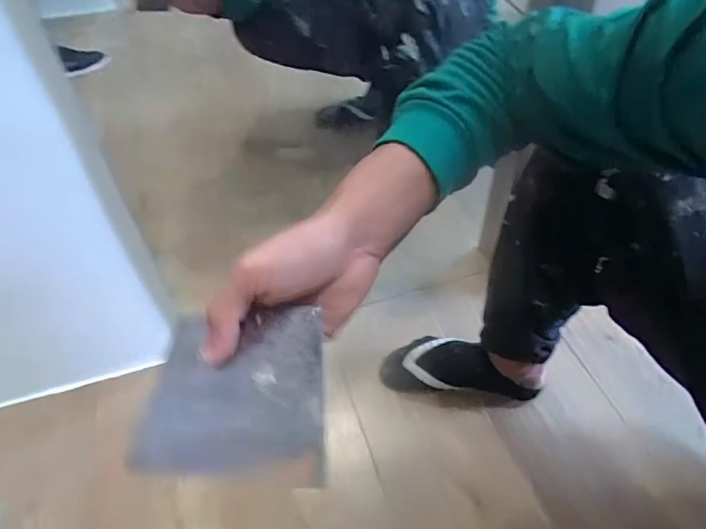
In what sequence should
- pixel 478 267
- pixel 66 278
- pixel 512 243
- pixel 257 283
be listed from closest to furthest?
1. pixel 257 283
2. pixel 512 243
3. pixel 66 278
4. pixel 478 267

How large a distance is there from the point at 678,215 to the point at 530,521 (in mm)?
475

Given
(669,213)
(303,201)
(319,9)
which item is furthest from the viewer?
(303,201)

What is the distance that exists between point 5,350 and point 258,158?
69.6 centimetres

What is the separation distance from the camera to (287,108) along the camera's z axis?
164.4cm

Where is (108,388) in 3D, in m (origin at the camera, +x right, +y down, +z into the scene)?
(-0.413, 0.210, 0.865)

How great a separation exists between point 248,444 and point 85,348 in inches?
25.76

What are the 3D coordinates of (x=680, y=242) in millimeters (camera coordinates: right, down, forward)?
(308, -21, 461)

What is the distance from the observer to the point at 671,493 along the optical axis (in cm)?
75.6

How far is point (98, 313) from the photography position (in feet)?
2.58

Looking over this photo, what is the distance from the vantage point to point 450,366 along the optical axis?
0.84 m

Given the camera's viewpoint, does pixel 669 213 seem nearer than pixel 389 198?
No

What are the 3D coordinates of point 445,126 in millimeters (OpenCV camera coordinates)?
(69, -103, 370)

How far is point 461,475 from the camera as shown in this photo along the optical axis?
816mm

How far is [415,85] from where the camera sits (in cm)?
39.5

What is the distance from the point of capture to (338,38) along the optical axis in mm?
1061

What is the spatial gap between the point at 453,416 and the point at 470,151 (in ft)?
1.89

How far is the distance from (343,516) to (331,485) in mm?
49

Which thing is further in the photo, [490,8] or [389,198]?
[490,8]

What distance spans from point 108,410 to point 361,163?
0.71 metres

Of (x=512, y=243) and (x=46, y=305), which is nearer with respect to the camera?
(x=512, y=243)

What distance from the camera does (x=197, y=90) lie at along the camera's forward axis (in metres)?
1.69

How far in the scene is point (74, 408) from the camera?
2.777 feet
